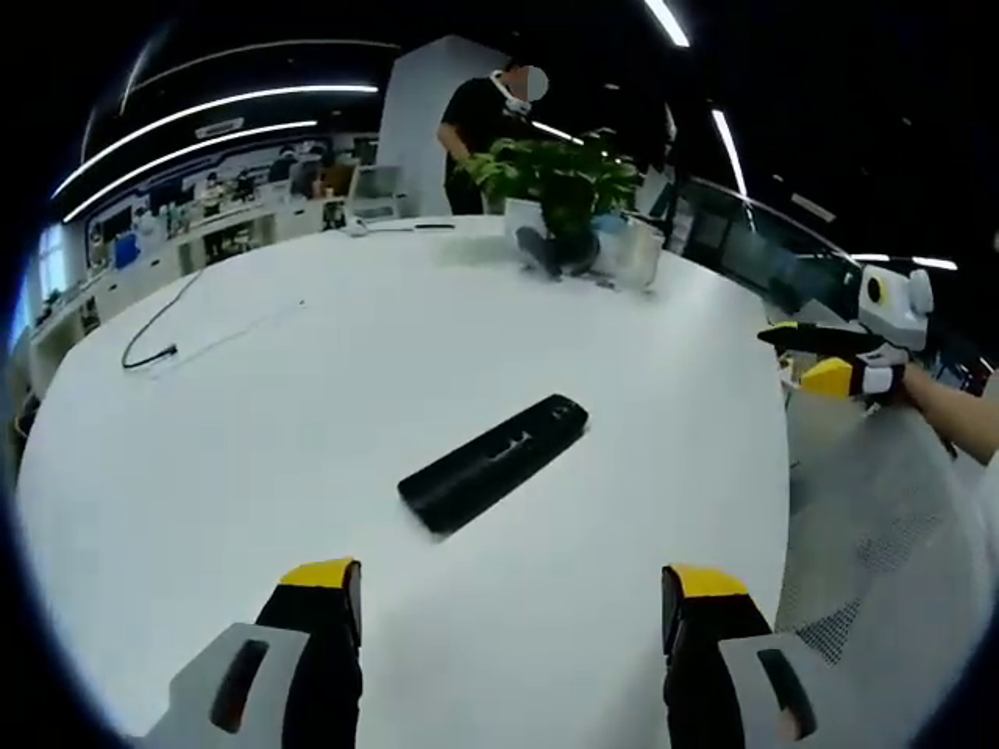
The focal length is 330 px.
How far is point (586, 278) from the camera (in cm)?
61.5
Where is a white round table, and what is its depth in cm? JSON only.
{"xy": [281, 406], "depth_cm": 22.4}
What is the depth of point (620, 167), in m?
0.522
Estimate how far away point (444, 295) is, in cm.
43.5
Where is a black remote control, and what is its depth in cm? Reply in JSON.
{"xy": [494, 462], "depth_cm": 20.8}
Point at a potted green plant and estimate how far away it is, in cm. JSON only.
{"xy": [565, 184], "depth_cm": 53.4}
